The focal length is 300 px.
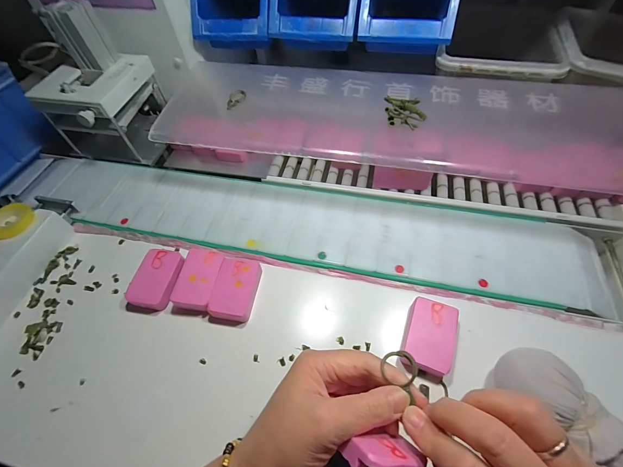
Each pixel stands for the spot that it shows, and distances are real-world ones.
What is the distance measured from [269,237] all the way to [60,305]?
0.268m

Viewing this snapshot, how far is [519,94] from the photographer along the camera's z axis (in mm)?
386

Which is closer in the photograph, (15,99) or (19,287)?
(19,287)

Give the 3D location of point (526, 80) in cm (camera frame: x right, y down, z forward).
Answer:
(28.4, -20.2, 40.3)

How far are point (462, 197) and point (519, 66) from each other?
18.3 cm

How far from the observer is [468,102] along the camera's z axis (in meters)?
0.387

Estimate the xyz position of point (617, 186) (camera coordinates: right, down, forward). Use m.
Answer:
(0.407, -0.062, 0.404)

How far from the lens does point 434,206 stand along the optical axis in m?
0.420

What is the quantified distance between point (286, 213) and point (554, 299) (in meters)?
0.333

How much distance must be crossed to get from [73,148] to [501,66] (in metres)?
0.676

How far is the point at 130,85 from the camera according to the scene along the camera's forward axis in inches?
18.14

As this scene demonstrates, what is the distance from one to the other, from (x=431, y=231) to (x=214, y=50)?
1.532 feet

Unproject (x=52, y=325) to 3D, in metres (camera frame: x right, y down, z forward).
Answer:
(-0.304, 0.108, 0.353)

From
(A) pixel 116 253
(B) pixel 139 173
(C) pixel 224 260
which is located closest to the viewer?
(C) pixel 224 260

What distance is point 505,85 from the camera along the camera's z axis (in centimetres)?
39.7

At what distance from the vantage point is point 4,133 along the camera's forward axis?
0.488m

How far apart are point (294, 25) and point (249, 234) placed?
0.303m

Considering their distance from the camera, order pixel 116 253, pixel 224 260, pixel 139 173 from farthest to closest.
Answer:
pixel 139 173, pixel 116 253, pixel 224 260

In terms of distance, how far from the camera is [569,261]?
35.9 centimetres

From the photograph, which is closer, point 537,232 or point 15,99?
point 537,232

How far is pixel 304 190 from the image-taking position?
0.449 meters

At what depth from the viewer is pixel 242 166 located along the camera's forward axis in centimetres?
50.1

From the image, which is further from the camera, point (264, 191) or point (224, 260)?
point (264, 191)
